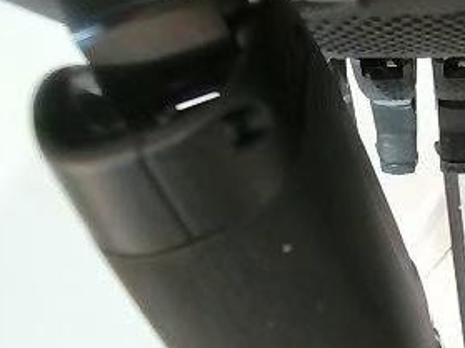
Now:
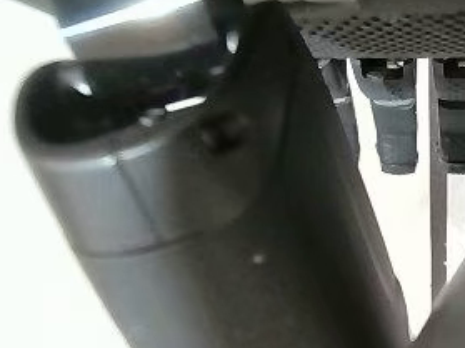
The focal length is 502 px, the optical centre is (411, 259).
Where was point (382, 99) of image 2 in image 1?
on the gripper
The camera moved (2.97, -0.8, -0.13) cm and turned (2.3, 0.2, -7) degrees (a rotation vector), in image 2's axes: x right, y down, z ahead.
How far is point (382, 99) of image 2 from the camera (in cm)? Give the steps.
Match in image 1: it moves with the camera, so can't triangulate
Estimated depth ~ 15.0 cm
